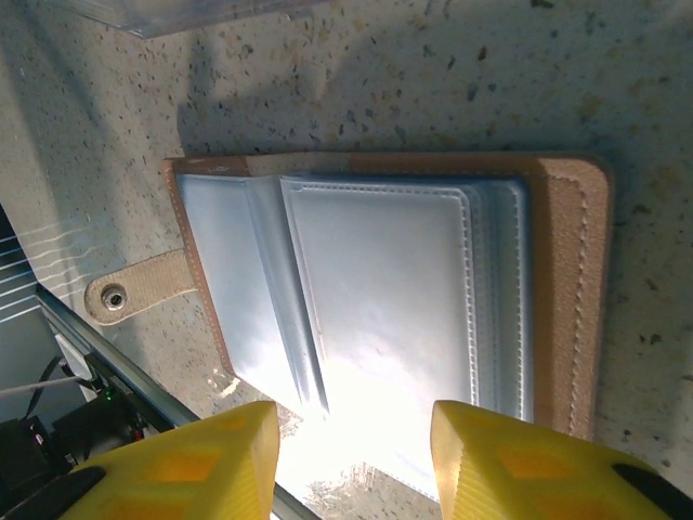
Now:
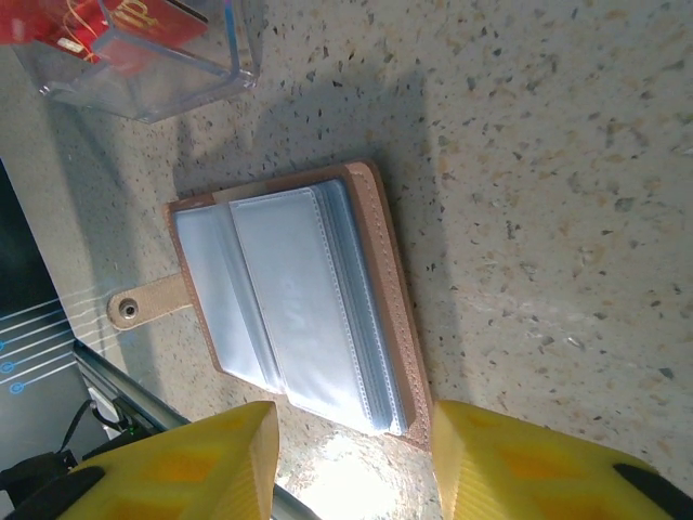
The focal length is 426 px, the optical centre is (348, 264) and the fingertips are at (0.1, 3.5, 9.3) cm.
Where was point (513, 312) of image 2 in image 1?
out of view
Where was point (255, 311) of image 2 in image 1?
[300, 327]
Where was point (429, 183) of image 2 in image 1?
out of view
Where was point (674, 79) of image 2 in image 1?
out of view
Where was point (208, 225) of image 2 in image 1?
[236, 202]
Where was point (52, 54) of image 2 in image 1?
out of view
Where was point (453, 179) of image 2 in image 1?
out of view
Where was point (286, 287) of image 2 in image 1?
[368, 315]
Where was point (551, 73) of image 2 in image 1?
out of view
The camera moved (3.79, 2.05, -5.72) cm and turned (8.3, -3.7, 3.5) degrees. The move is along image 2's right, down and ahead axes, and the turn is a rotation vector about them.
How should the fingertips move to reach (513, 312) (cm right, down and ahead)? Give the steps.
Match in image 1: out of view, so can't triangulate
Depth ~ 11.6 cm
Right of the camera = (x - centre x) * depth / focal length = (513 - 348) * 11.6 / 426 = 4.5 cm
Down from the camera = (y - centre y) * depth / focal length = (312 - 264) * 11.6 / 426 = 1.3 cm
Offset = (right, down, depth) - fingertips = (4.5, 1.3, 11.6) - (0.1, 3.5, 9.3) = (4.4, -2.2, 2.3) cm
Between the fingers? no
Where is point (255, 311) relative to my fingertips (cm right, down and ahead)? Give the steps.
Match in image 1: (300, 327)
Lens distortion: small
With the camera's turn undone = (300, 327) rotated by (-8.3, 3.7, -3.5) degrees = (333, 393)
Parallax in y = 393 - 311 = 82 px
Pixels from centre = 393 - 264 = 129 px
Depth = (focal length * move down - pixels from centre * move ahead) / parallax = (426 * 2.05 - 129 * (-5.72)) / 82 = (873.3 - (-737.88)) / 82 = 1611.18 / 82 = 19.6 cm
Right of the camera = (x - centre x) * depth / focal length = (255 - 348) * 19.6 / 426 = -4.3 cm
Down from the camera = (y - centre y) * depth / focal length = (311 - 264) * 19.6 / 426 = 2.2 cm
Offset = (right, down, depth) - fingertips = (-4.3, 2.2, 19.6) - (0.1, 3.5, 9.3) = (-4.4, -1.3, 10.3) cm
Between the fingers? no
